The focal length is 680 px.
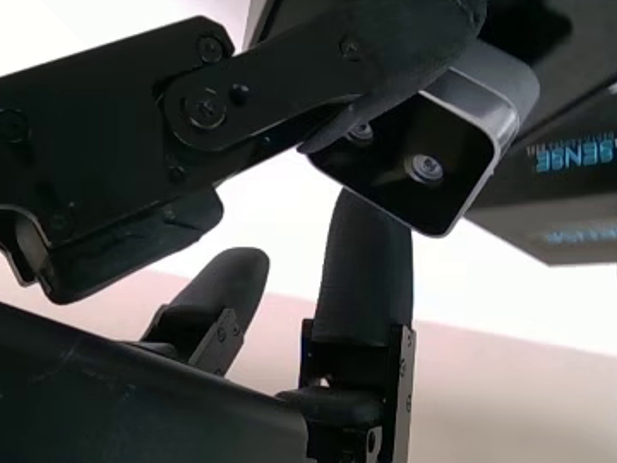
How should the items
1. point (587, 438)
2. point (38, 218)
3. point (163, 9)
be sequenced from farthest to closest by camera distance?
1. point (587, 438)
2. point (163, 9)
3. point (38, 218)

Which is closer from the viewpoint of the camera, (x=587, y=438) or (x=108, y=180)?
(x=108, y=180)

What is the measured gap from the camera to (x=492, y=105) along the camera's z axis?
129 mm

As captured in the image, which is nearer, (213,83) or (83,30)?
(213,83)

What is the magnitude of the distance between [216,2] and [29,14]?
0.237 feet

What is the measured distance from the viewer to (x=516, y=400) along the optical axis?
1.017 metres

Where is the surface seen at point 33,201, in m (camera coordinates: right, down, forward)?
(-0.032, -0.003, 0.076)

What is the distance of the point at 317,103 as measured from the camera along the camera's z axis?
0.312 feet

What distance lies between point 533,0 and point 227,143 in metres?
0.083

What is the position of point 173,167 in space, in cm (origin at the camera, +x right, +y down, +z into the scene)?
(-1.7, -0.8, 8.6)

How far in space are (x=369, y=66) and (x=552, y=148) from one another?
0.167m

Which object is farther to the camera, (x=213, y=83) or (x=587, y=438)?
(x=587, y=438)

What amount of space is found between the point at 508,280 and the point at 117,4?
40.2 centimetres

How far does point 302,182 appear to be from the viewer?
0.389 metres

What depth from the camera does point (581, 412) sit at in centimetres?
102.0

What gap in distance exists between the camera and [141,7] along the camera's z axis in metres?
0.225

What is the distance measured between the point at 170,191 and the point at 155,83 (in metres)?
0.014

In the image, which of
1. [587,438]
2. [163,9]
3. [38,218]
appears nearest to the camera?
[38,218]

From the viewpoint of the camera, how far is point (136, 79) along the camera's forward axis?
8.5 centimetres

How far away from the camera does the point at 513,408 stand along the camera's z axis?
1017 mm

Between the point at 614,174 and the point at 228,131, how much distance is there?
18.4 cm

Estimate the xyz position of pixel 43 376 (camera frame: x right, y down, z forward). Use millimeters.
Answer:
(-24, 13, 59)

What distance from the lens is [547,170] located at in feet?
0.814
